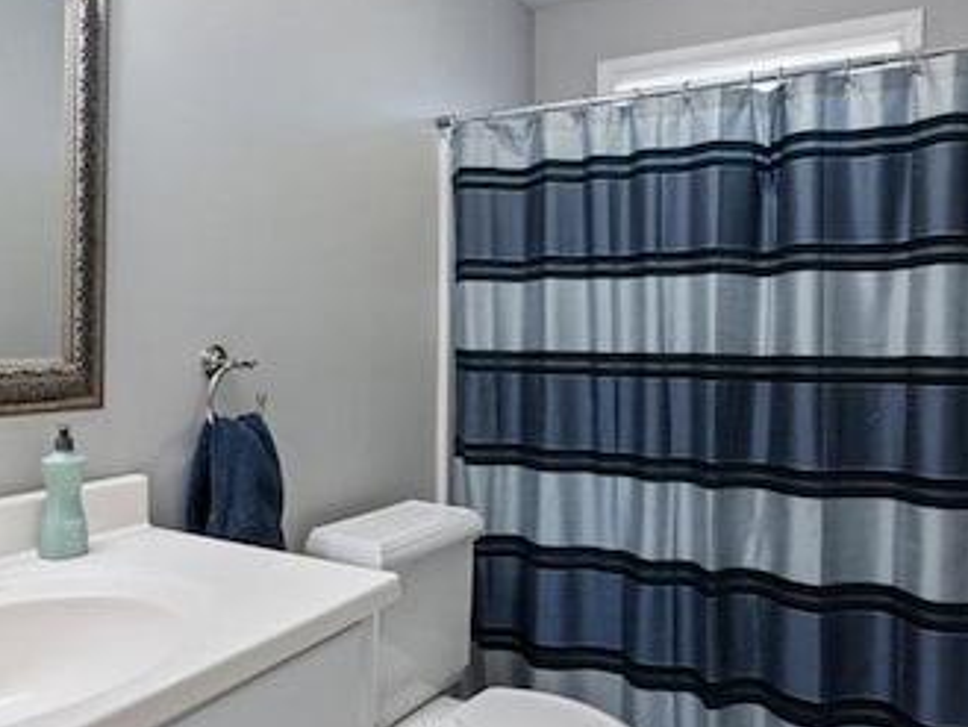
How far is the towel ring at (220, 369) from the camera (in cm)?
169.6
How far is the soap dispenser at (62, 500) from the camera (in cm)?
132.6
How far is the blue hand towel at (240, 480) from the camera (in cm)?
161.5
